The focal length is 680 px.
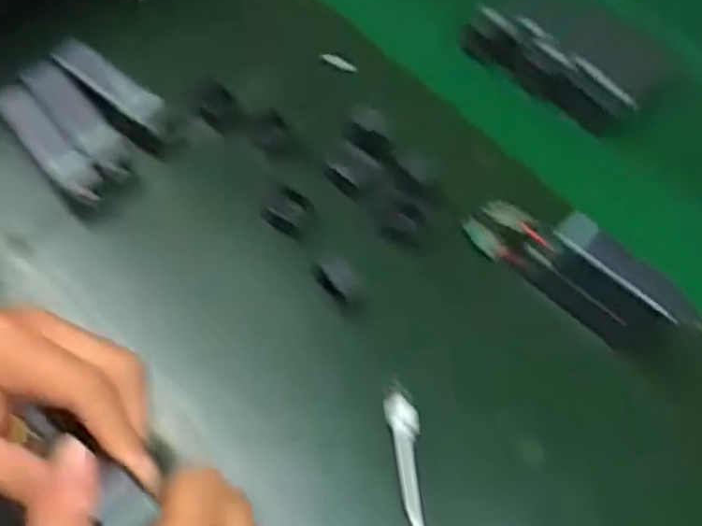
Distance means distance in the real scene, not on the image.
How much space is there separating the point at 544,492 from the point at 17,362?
0.347 metres

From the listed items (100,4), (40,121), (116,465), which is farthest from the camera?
(100,4)

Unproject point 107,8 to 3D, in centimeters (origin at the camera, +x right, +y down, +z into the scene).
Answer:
(-18.6, -18.9, 52.7)

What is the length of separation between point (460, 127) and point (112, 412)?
31.3 centimetres

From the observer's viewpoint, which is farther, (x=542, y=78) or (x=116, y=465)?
(x=542, y=78)

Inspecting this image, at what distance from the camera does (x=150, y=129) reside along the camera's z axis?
45.3 cm

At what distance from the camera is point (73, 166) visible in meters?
0.428

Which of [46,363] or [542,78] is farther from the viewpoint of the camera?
[542,78]

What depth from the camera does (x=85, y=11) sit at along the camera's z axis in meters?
0.525

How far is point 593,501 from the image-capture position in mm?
450

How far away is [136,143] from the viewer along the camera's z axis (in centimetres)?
45.0

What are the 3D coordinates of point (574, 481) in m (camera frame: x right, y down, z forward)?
(0.146, 0.146, 0.450)

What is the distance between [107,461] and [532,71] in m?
0.425

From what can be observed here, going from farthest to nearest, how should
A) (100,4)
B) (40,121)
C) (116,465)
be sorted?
1. (100,4)
2. (40,121)
3. (116,465)

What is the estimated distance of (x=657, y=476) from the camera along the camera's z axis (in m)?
0.444

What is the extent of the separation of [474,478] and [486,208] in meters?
0.181

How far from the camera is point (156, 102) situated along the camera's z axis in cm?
45.3

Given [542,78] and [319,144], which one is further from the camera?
[542,78]

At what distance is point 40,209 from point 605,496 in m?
0.545

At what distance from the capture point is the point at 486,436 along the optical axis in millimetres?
455

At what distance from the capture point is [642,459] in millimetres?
443

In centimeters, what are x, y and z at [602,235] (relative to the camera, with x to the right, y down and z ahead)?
(14.4, -1.3, 42.0)

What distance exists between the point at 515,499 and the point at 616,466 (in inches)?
2.64
